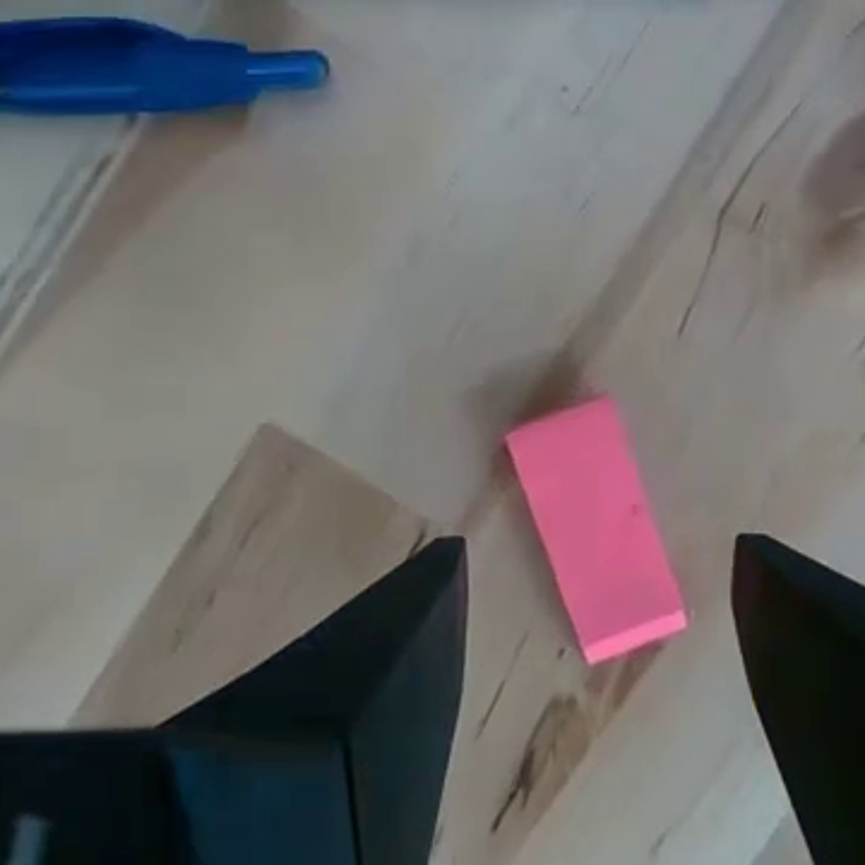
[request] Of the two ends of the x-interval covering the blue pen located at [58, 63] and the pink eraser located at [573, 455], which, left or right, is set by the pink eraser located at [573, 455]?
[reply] Right.
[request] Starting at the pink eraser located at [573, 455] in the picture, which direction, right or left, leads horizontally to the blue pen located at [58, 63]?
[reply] Left.
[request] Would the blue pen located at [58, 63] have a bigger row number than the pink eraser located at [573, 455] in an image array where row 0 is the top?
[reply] No.
